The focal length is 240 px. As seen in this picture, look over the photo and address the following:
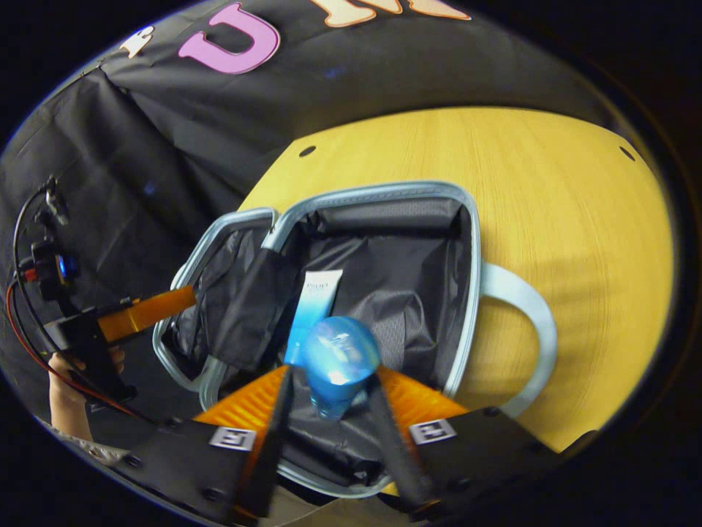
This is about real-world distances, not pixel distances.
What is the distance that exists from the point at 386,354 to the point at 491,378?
117 mm

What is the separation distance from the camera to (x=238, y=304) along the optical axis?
25.4 centimetres

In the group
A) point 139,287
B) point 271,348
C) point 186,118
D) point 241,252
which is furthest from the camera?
point 139,287

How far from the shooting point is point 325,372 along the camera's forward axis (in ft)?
0.28

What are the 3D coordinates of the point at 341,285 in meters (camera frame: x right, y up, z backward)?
(-0.011, -0.031, -0.287)

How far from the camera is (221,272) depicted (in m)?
0.35

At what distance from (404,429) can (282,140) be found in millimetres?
810

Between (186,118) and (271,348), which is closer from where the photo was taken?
(271,348)

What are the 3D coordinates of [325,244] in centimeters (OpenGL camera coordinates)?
(-3.7, 3.0, -33.4)

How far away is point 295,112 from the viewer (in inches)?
20.66

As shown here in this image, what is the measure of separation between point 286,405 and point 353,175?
42.7cm

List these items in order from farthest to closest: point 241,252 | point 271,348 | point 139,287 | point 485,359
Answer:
point 139,287 → point 241,252 → point 271,348 → point 485,359

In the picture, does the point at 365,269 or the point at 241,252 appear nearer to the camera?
the point at 365,269

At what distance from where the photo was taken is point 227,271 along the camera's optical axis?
13.67 inches

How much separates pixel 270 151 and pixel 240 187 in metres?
0.23

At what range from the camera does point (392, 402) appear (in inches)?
3.49

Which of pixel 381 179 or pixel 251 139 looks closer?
pixel 381 179

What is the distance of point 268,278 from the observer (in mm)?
280

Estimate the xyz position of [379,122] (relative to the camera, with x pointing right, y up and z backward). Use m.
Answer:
(0.087, 0.413, -0.507)

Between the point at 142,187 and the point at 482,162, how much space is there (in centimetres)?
92.7

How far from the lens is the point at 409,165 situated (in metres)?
0.38

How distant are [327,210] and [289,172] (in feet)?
1.10

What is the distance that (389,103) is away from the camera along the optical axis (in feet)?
1.54
